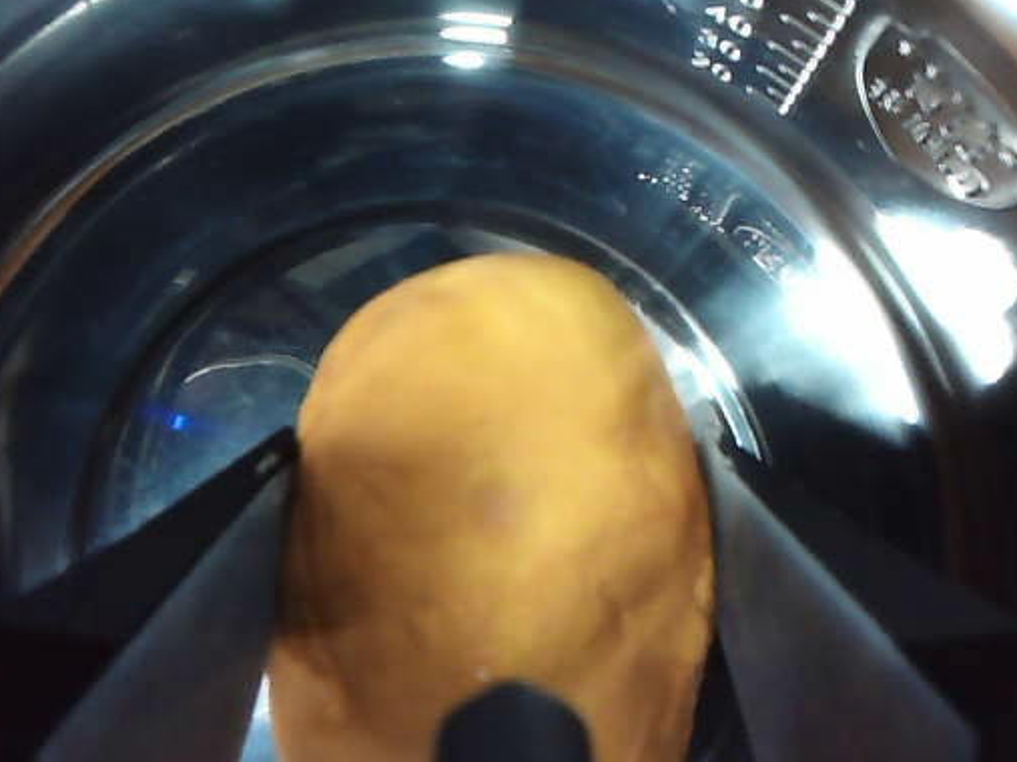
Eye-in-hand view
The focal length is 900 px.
Q1. Compute the depth of the adjacent oval stamp at pixel (949, 113) in camera coordinates.
A1. 4.4 inches

Q2. real length of the adjacent oval stamp at pixel (949, 113)?
A2. 1.1 inches

Q3. Range to the potato at pixel (502, 502)?
A3. 4.0 inches

